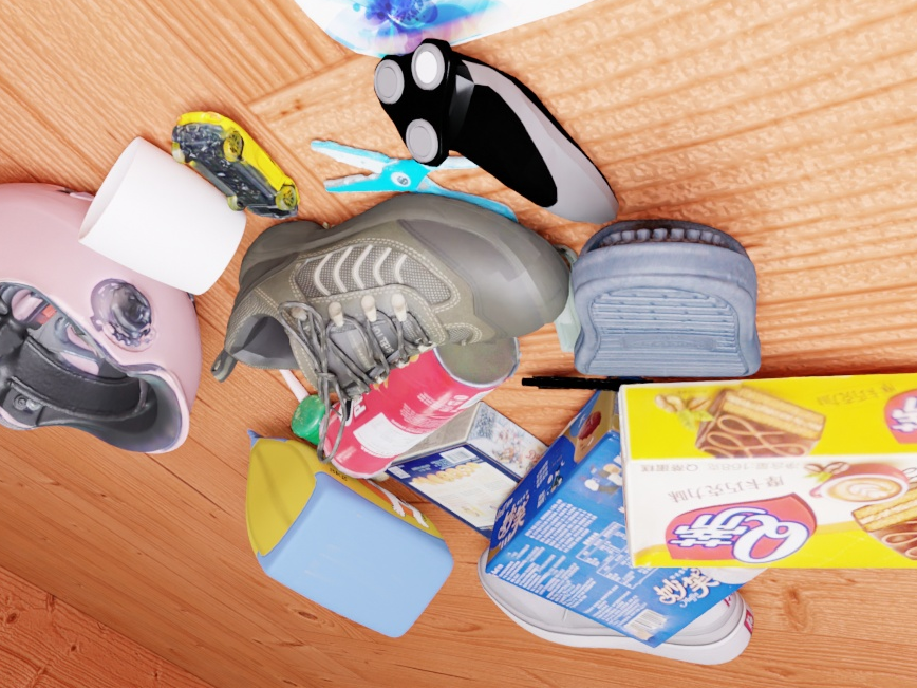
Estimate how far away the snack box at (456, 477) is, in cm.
85.6
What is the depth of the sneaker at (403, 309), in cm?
58.7
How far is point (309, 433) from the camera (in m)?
0.88
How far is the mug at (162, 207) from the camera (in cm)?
67.6
